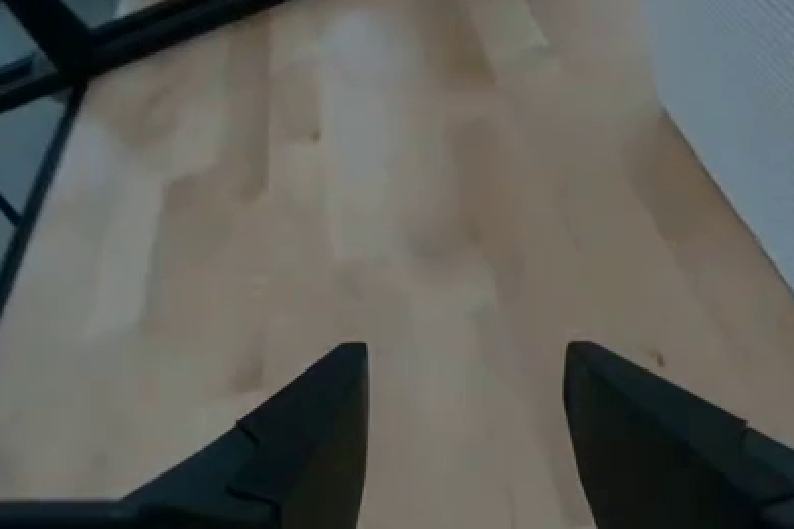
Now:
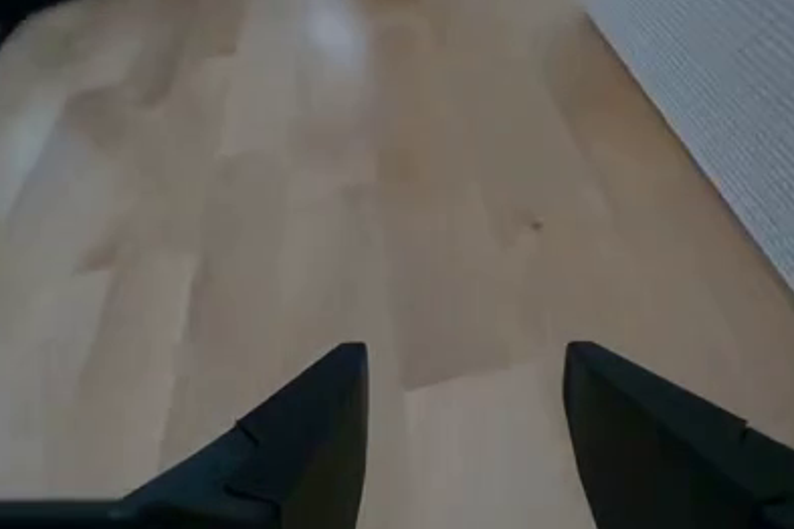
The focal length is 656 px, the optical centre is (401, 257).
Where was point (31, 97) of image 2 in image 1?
[124, 183]
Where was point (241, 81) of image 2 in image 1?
[335, 174]
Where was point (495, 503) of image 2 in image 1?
out of view
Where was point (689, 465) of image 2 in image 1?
on the gripper
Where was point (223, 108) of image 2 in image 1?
[324, 206]
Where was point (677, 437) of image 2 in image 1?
on the gripper
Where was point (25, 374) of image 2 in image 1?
hidden
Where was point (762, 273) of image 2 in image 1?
out of view
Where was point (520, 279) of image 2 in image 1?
hidden
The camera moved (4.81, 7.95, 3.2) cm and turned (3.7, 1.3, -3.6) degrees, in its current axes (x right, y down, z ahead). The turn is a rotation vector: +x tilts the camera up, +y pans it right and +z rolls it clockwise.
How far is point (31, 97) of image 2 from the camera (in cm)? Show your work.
In image 1: (124, 183)
Lens distortion: small
Corrected for the turn = (124, 183) rotated by (-3.7, -1.3, 3.6) degrees = (112, 207)
Parallax in y = 207 - 97 = 110 px
Pixels from centre = 207 - 257 = -50 px
Depth = (focal length * move down - pixels from centre * move ahead) / parallax = (656 * 7.95 - (-50) * 3.2) / 110 = (5215.2 - (-160)) / 110 = 5375.2 / 110 = 48.9 cm
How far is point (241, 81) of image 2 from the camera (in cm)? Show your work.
In image 1: (335, 174)
Lens distortion: small
Corrected for the turn = (335, 174) rotated by (-3.7, -1.3, 3.6) degrees = (324, 212)
Parallax in y = 212 - 81 = 131 px
Pixels from centre = 212 - 257 = -45 px
Depth = (focal length * move down - pixels from centre * move ahead) / parallax = (656 * 7.95 - (-45) * 3.2) / 131 = (5215.2 - (-144)) / 131 = 5359.2 / 131 = 40.9 cm
